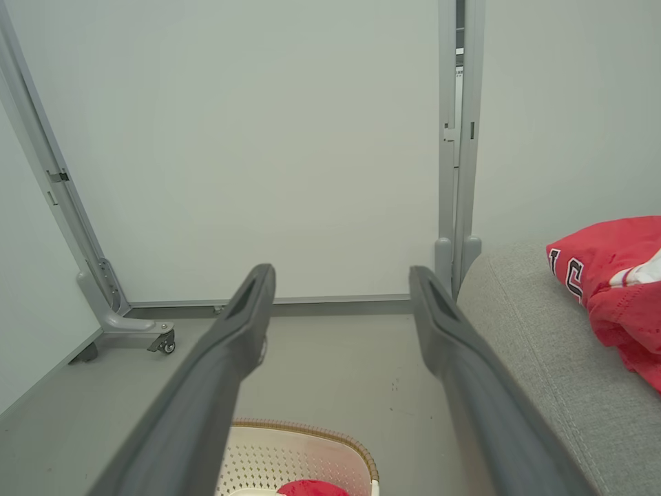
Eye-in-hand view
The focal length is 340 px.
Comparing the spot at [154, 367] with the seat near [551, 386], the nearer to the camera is the seat near [551, 386].
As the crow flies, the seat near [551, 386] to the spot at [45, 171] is 1092 millimeters.
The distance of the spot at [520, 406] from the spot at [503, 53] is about 779 millimeters.
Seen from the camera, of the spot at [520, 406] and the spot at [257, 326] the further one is the spot at [257, 326].
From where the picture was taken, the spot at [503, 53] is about 651 millimeters away.
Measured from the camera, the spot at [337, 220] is 844 millimeters away.
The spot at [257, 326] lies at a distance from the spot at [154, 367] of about 958 millimeters.
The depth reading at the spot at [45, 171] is 816 millimeters.
